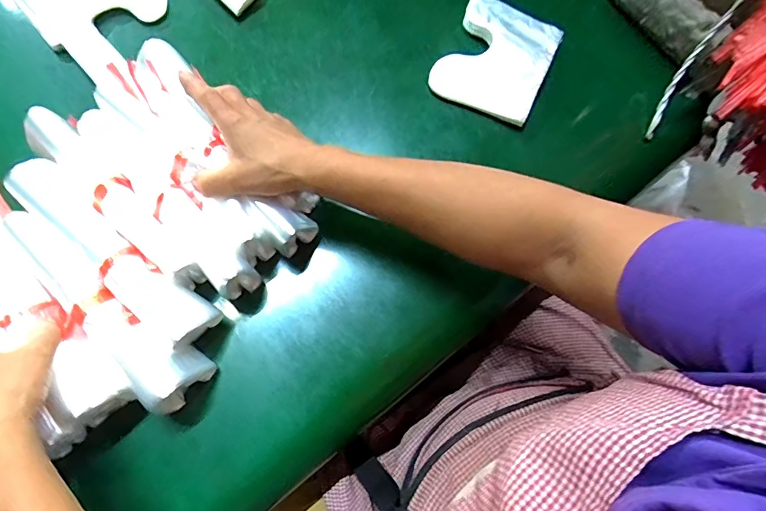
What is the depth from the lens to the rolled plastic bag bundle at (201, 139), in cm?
40.6
